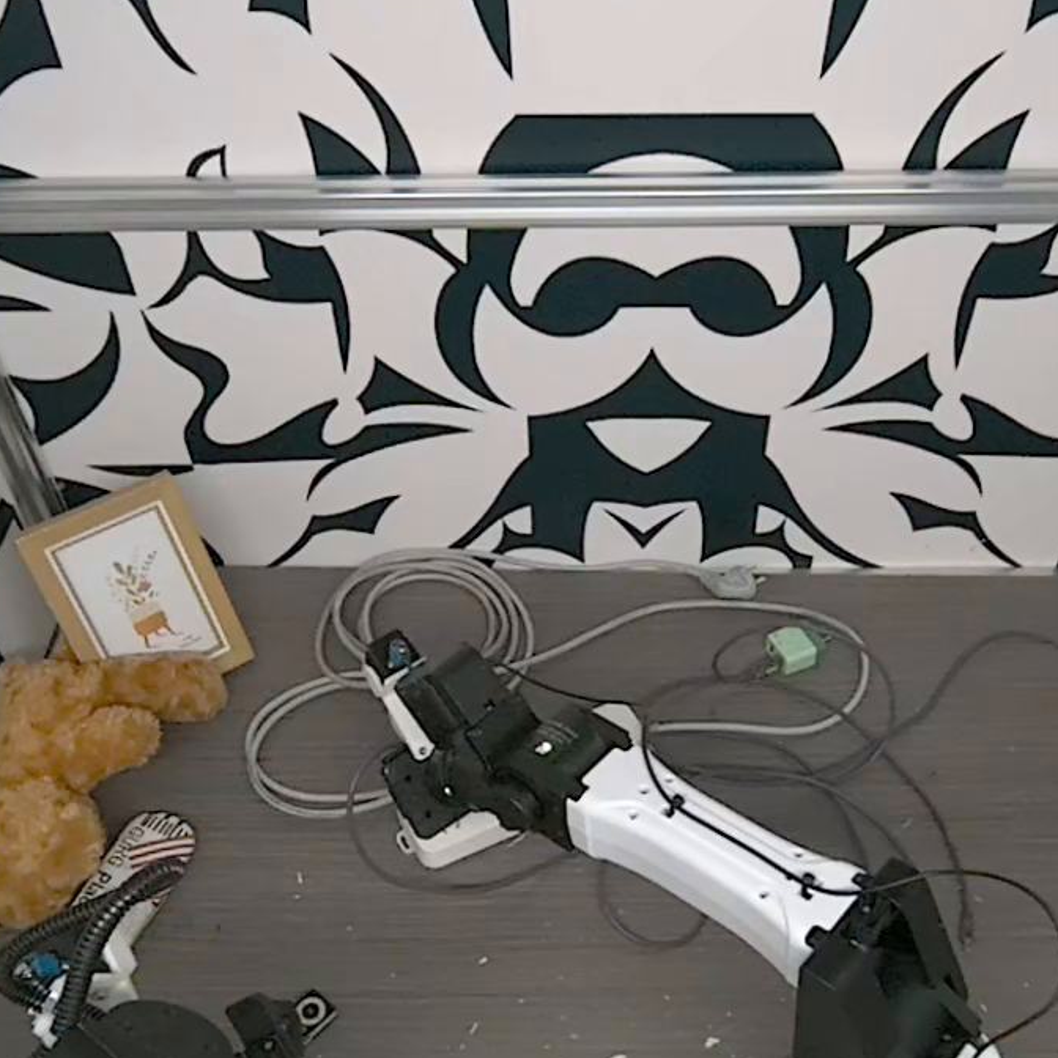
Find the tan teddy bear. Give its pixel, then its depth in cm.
(33, 825), 93.6 cm
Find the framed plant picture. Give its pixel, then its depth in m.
(128, 578), 1.067 m
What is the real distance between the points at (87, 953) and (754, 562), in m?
0.87
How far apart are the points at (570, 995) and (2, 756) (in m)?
0.51
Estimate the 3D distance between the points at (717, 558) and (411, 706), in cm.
55.2
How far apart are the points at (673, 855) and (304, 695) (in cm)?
53.7
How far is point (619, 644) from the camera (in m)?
1.18
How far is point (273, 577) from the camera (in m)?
1.25
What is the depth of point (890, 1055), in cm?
64.5
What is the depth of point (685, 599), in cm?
119.5
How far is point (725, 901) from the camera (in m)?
0.67
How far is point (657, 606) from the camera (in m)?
1.20
